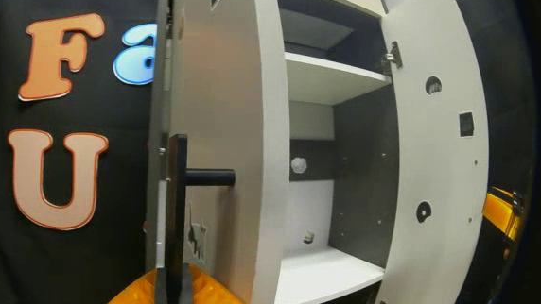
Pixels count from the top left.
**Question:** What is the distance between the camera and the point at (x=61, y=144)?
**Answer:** 206 millimetres

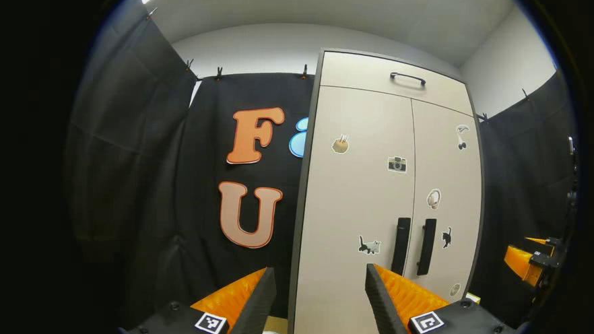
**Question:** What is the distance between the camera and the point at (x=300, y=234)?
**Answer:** 453 millimetres

